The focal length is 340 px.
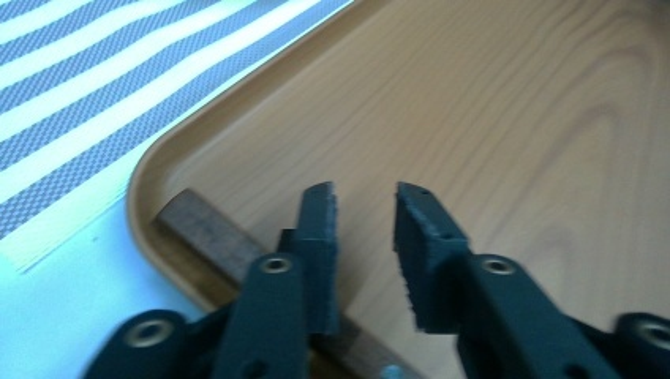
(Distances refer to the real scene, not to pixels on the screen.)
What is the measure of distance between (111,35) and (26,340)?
0.430ft

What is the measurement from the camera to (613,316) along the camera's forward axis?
0.423ft

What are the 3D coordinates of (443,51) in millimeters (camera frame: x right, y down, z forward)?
(60, -76, 187)

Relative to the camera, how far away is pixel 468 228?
0.448 feet

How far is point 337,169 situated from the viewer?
0.139 m

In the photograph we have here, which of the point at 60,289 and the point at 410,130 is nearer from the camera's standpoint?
the point at 60,289

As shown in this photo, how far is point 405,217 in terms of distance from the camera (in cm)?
9.0

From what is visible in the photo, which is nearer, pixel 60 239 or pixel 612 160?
pixel 60 239

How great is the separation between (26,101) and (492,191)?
195mm

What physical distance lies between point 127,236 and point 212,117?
0.174 ft

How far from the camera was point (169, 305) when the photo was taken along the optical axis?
108mm

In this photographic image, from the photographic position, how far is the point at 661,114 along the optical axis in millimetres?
193

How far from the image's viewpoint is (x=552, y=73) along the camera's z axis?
7.66 inches

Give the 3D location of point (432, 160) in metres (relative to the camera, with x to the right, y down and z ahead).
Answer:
(0.043, -0.012, 0.150)

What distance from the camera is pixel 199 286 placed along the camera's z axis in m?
0.105

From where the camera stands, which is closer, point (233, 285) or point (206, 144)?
point (233, 285)

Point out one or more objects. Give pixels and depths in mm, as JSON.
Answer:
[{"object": "wooden handle", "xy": [207, 228], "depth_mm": 110}]

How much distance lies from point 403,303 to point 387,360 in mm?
37
